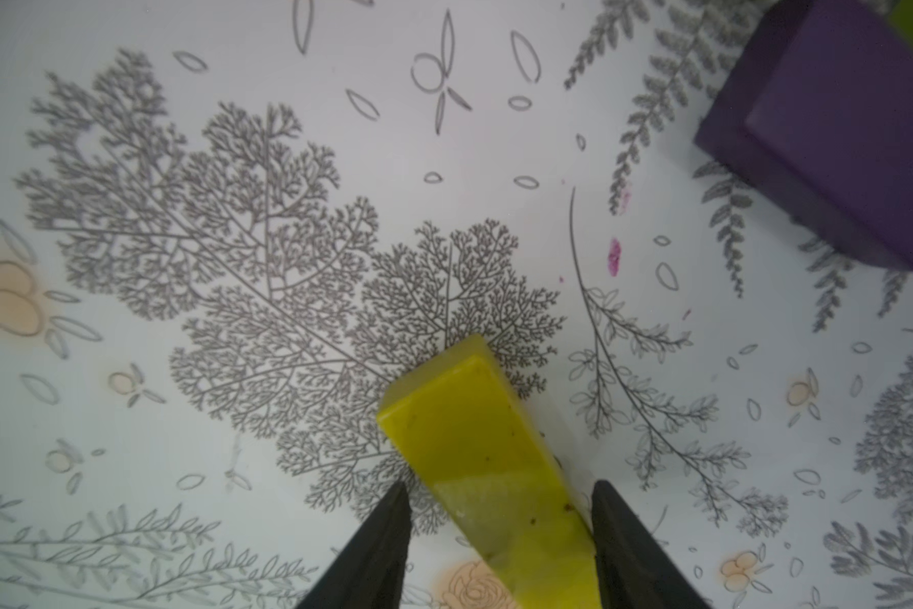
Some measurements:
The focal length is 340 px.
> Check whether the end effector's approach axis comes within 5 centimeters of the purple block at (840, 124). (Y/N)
N
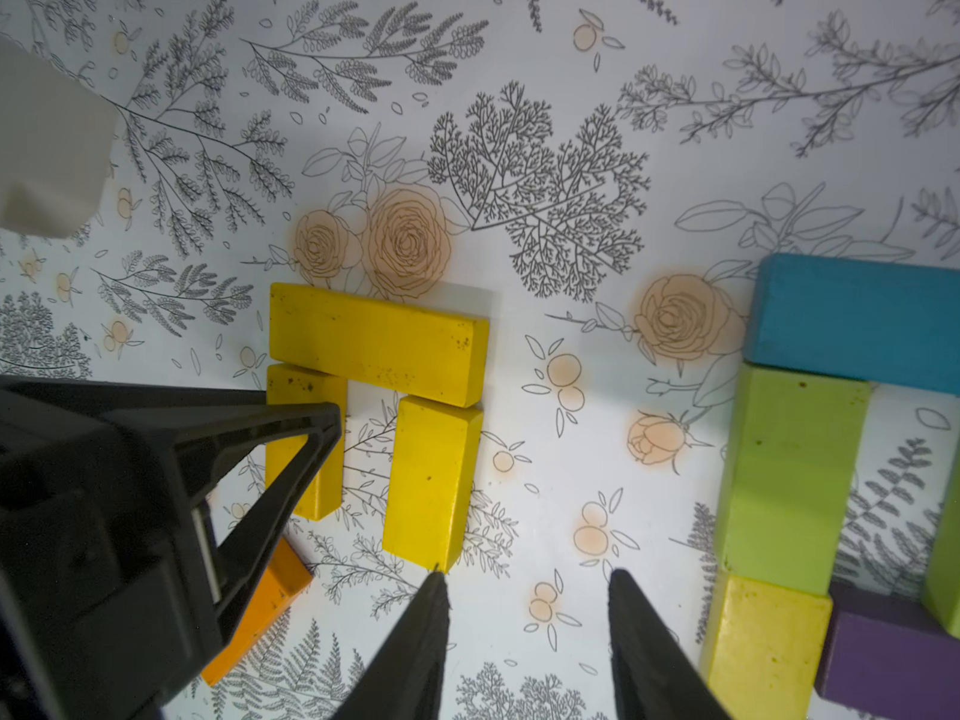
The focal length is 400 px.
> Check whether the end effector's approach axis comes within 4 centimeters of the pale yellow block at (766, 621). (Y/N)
N
